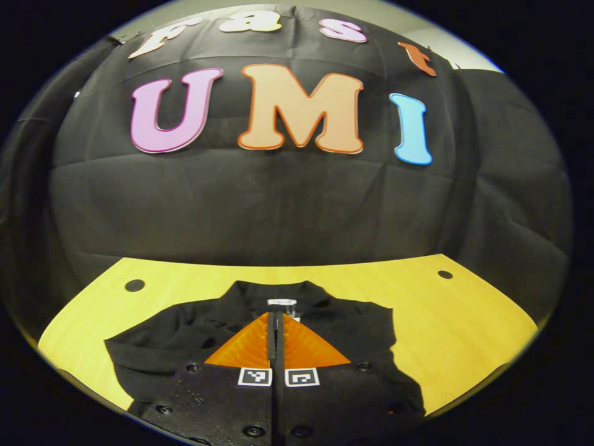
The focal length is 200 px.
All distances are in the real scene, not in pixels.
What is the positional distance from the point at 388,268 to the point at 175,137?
708 millimetres

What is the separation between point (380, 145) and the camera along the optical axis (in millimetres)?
491

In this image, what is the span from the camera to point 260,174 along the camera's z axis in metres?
0.455

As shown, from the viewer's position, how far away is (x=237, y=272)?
17.27 inches

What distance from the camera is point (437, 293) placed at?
0.373 metres

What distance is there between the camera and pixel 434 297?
0.356 m

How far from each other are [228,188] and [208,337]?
1.217ft

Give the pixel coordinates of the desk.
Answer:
[458,322]

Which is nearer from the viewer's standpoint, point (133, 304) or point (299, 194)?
point (133, 304)

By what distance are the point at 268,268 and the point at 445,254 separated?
0.740 meters

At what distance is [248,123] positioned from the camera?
0.414 m

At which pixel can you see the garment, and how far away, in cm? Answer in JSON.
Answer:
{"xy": [341, 325], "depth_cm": 27.0}

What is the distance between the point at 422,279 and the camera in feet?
1.457

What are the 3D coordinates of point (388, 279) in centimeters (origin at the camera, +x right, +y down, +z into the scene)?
(24.2, 16.3, 45.2)

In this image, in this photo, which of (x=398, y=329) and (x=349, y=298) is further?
(x=349, y=298)

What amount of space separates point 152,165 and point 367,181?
1.926 feet

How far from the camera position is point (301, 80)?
0.397m

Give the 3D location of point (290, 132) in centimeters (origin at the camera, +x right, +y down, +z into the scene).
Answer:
(-1.1, -25.2, 43.8)

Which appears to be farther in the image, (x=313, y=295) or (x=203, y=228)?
(x=203, y=228)
